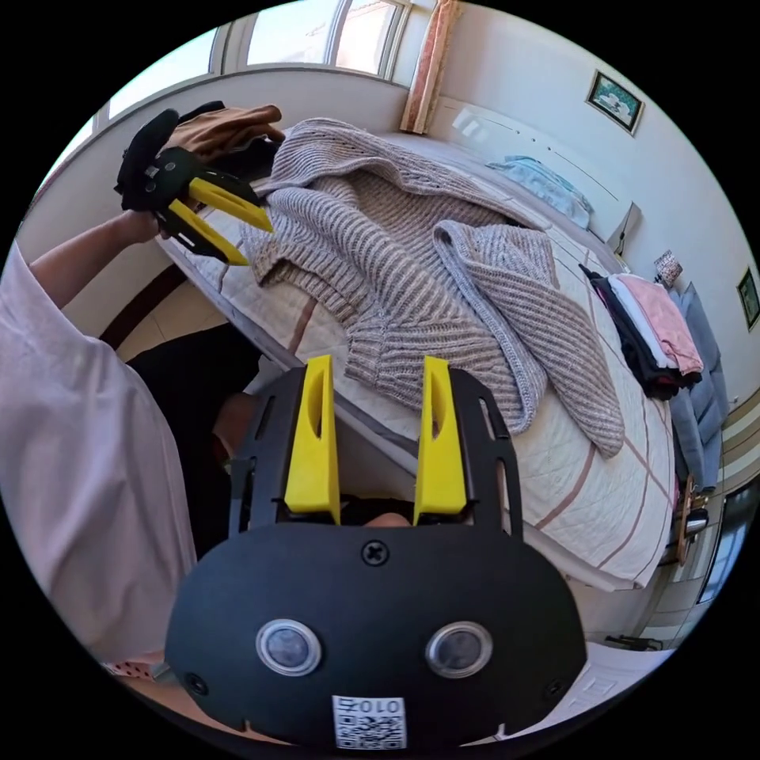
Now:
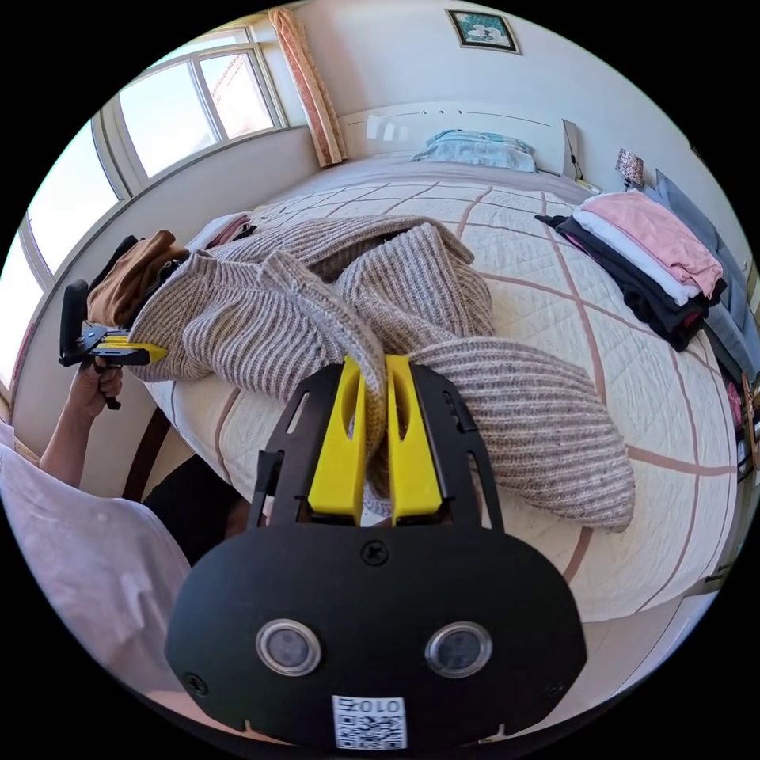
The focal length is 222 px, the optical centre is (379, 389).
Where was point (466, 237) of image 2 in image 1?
hidden
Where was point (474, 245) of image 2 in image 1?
hidden
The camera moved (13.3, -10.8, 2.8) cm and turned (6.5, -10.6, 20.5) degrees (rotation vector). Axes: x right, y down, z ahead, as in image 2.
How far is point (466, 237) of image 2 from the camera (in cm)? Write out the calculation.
Match in image 1: hidden, so can't triangulate
Depth by eye ≈ 29.3 cm
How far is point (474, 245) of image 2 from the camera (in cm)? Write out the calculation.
Match in image 1: hidden, so can't triangulate
Depth by eye ≈ 27.6 cm
